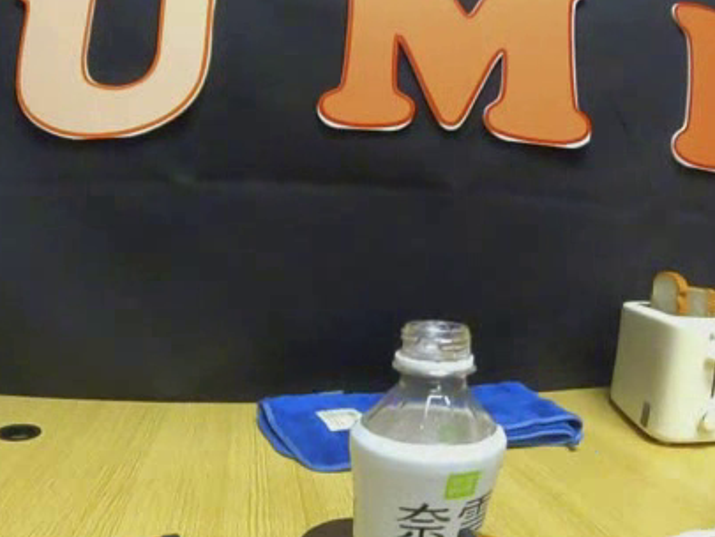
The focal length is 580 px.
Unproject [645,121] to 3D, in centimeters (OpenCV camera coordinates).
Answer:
(40.7, -24.1, 70.1)

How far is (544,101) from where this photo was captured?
27.02 inches

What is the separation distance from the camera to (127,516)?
0.40m

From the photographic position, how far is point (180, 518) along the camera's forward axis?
0.41 m

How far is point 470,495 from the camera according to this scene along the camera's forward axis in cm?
18.1

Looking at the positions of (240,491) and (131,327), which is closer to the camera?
(240,491)

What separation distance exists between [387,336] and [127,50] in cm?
55.2

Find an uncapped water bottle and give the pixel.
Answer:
(419, 525)

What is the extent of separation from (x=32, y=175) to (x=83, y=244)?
128 millimetres

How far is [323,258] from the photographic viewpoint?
711 mm

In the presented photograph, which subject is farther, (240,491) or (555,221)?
(555,221)

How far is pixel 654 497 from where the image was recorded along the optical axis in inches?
17.52

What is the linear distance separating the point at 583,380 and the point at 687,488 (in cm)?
31.0

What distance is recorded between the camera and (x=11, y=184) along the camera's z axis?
63.0 centimetres

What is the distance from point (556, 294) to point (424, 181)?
249mm

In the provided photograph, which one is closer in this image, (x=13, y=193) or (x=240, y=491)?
(x=240, y=491)

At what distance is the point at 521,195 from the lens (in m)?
0.71

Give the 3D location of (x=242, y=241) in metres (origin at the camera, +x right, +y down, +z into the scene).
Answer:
(-0.143, -0.040, 0.695)
